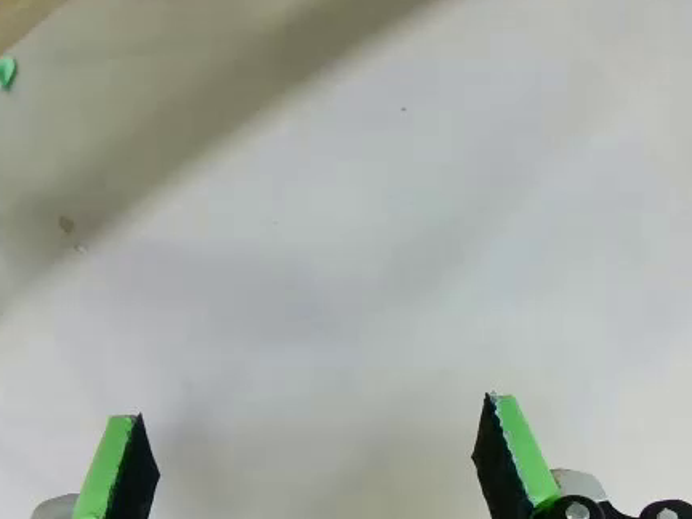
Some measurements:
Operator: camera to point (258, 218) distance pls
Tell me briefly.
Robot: The range from the camera to point (258, 218) is 24.0 cm.
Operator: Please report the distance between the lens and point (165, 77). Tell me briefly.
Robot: Point (165, 77) sits 24.8 cm from the camera.
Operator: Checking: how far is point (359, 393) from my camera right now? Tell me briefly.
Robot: From where the picture was taken, point (359, 393) is about 23.2 cm away.
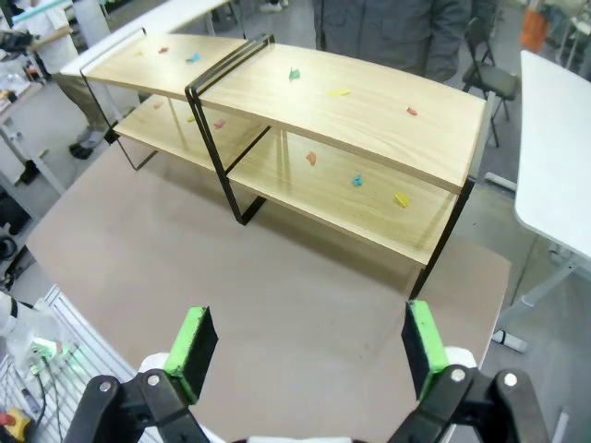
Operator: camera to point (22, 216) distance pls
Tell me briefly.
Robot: The range from the camera to point (22, 216) is 176.9 cm.
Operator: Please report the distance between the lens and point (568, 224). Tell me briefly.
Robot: Point (568, 224) sits 65.0 cm from the camera.
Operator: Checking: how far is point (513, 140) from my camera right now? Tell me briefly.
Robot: From where the picture was taken, point (513, 140) is about 193.2 cm away.
